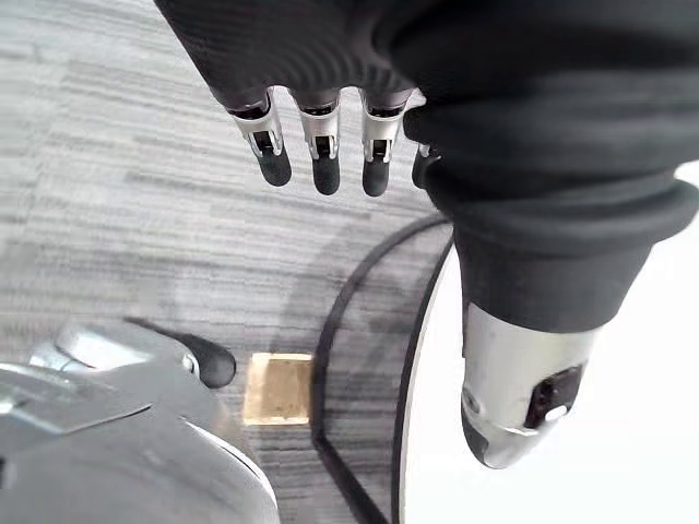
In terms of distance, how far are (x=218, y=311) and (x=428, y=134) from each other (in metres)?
0.584

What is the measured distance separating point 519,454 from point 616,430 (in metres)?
0.320

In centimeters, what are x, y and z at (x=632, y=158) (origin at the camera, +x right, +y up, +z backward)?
(4.1, 1.7, -4.9)

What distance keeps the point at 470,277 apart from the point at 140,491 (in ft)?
0.659

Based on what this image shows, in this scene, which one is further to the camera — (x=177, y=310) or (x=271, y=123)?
(x=177, y=310)

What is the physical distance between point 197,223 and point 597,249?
63.5 cm

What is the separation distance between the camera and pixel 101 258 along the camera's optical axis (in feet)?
1.767

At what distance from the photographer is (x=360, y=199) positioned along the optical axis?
0.697 m

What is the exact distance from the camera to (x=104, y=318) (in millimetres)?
526

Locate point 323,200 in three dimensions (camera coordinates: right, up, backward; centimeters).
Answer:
(-7.1, 14.5, -67.2)

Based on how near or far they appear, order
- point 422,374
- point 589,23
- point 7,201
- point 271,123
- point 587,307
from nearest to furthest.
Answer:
point 589,23, point 587,307, point 271,123, point 422,374, point 7,201

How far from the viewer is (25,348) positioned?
49.0 centimetres

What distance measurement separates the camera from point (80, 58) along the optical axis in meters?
0.584

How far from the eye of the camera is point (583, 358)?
0.071m

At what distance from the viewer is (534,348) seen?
0.069 m

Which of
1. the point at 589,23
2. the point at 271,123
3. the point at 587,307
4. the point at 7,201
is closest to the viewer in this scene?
the point at 589,23

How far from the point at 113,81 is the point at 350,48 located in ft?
2.440

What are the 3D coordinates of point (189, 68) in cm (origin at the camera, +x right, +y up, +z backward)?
(-32.7, 39.2, -63.5)

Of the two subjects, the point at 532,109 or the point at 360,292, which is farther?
the point at 360,292

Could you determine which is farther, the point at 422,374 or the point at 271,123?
the point at 422,374

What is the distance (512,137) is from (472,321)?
4.3 cm

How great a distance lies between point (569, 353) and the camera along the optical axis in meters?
0.069

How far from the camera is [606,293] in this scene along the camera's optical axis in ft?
0.204
